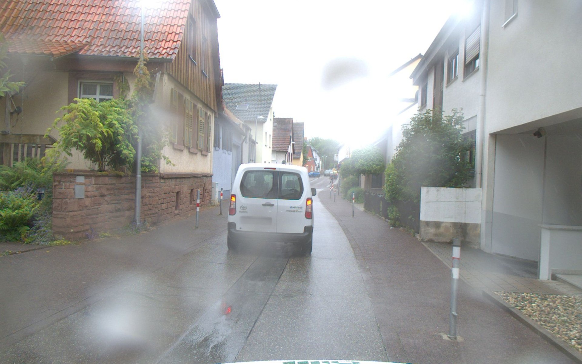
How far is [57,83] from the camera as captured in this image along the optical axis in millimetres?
13024

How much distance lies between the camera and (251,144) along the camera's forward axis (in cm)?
4181

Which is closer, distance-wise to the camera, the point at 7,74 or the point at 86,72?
the point at 7,74

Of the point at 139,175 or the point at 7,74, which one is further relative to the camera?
the point at 139,175

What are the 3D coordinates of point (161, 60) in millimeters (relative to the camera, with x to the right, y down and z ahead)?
(-3473, -2920, 12639)

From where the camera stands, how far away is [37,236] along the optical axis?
31.2 ft

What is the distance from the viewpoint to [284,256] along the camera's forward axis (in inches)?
379

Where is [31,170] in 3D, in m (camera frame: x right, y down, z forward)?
(-6.05, -0.19, 11.19)

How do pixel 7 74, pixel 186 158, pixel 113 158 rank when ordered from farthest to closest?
pixel 186 158 > pixel 113 158 > pixel 7 74

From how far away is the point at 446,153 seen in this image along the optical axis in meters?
12.7

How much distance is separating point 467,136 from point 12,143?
487 inches

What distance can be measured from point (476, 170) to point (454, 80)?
4382 millimetres

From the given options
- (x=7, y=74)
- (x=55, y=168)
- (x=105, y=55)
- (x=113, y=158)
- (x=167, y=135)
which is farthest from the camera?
(x=167, y=135)

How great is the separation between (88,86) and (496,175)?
10.9 m

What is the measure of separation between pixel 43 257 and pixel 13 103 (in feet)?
16.8

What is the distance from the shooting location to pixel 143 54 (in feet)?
38.1

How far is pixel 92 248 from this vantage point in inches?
368

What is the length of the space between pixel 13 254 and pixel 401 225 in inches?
430

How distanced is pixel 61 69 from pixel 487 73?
36.3 ft

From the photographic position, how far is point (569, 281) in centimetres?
799

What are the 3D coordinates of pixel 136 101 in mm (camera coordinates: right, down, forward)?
(-3804, -1763, 11676)

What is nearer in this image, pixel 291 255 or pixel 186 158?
pixel 291 255

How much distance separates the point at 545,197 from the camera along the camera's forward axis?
12.0m
